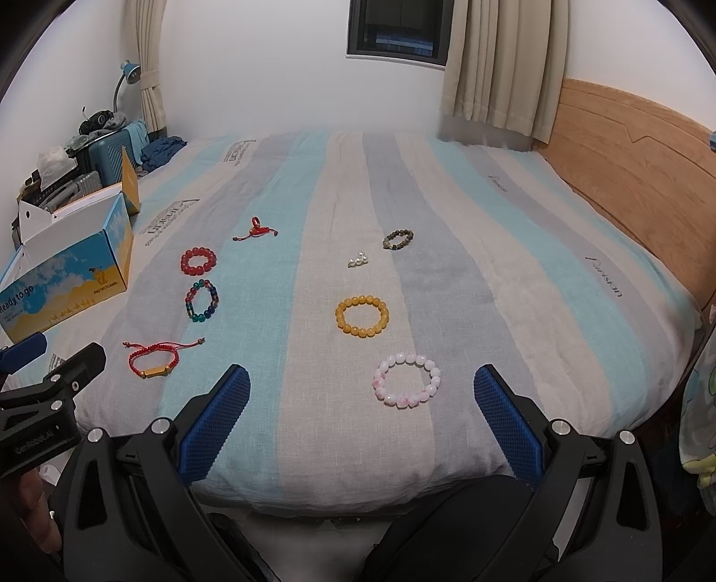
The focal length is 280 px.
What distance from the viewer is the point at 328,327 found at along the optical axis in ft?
1.09

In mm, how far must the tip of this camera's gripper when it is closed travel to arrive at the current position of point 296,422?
156

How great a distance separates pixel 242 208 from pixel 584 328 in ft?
2.44

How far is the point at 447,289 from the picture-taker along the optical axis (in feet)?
1.31

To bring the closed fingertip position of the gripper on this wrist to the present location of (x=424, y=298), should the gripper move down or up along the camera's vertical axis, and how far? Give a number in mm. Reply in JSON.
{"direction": "up", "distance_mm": 27}

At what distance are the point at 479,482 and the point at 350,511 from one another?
0.13 meters

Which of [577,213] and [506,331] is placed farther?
[577,213]

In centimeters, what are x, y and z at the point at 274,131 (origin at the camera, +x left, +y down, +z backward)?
(44.3, -78.4, -113.2)

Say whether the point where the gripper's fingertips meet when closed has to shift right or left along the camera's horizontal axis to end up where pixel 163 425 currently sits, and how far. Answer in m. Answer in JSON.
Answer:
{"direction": "left", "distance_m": 0.061}

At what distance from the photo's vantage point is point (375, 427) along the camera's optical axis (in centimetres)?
24.1

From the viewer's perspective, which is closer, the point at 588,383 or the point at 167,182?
the point at 588,383

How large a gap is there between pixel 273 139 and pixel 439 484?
4.293 feet

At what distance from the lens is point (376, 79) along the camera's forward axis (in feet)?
3.33

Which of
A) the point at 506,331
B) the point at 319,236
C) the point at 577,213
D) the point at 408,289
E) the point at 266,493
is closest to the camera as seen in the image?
the point at 266,493

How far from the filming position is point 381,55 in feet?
3.06

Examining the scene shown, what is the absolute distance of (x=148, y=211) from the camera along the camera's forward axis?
0.59 m

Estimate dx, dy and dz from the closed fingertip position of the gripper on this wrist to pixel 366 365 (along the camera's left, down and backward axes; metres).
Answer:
(0.000, 0.044, -0.167)

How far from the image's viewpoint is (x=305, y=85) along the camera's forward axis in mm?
1005

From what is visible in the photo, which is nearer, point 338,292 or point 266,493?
point 266,493

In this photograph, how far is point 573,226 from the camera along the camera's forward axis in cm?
66.9

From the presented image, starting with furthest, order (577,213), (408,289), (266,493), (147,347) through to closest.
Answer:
(577,213), (408,289), (147,347), (266,493)

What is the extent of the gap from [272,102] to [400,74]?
24.69 inches

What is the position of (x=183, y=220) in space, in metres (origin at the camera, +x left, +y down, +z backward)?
(0.432, -0.170, -0.535)

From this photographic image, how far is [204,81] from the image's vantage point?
88.1 cm

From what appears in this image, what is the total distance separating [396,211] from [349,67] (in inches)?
37.28

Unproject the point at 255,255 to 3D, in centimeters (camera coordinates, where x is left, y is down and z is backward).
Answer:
(18.4, -6.1, -43.4)

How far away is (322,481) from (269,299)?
9.44 inches
